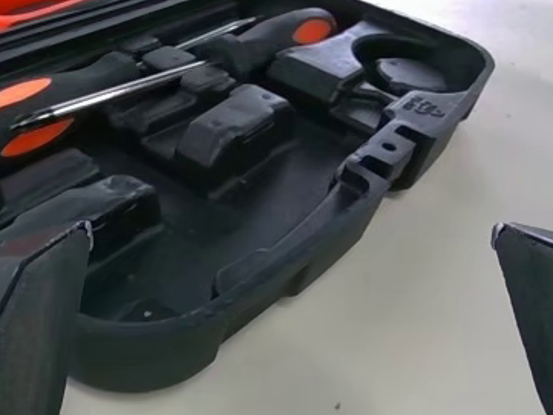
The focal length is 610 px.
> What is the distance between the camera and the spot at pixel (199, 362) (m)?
About 0.151 meters.
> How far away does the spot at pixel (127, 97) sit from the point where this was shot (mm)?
About 225 millimeters.
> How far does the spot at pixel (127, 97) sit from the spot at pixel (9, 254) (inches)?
About 6.1 inches.
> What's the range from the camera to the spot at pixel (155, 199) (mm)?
About 190 millimeters.
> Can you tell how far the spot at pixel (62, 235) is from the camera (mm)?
About 92 millimeters.
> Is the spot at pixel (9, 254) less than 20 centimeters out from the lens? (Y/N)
Y.
